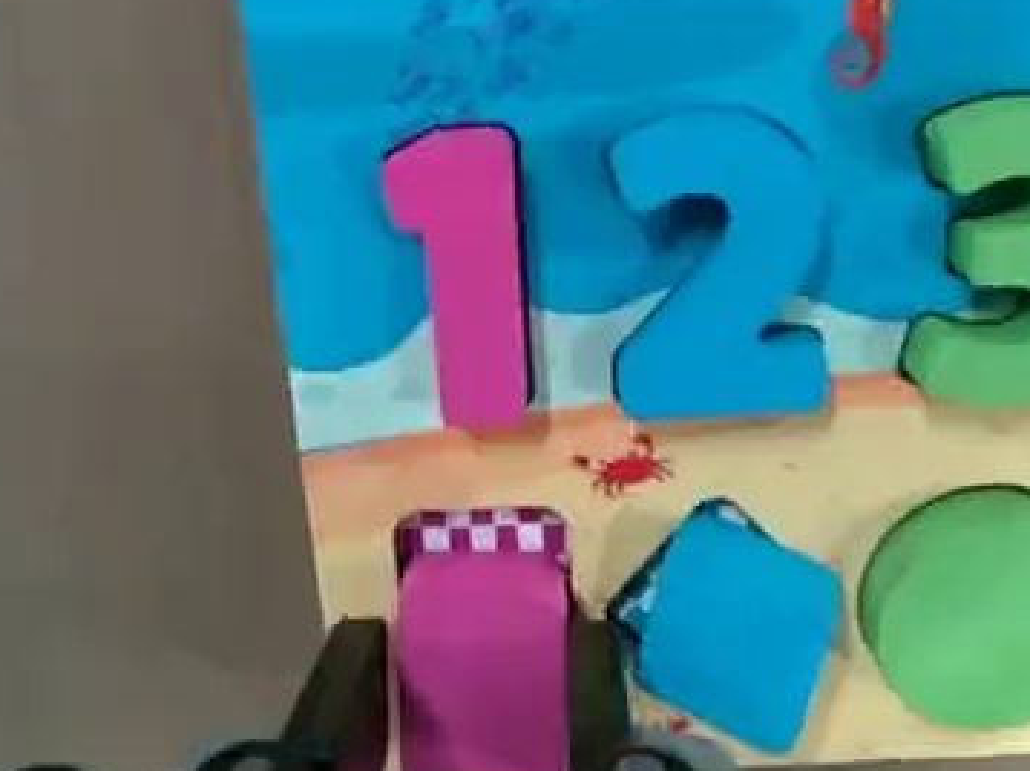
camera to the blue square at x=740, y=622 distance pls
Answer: 15.5 centimeters
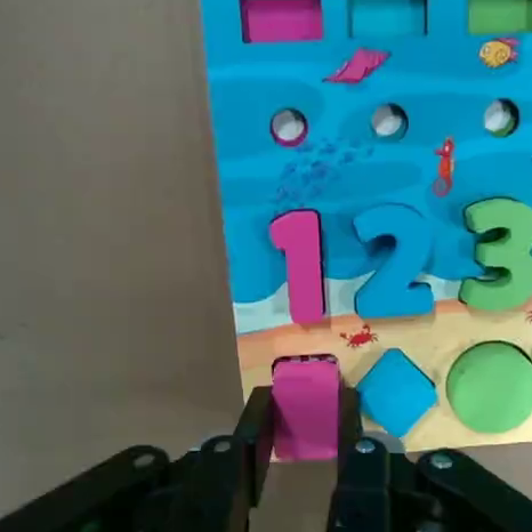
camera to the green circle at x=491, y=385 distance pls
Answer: 16.6 centimeters
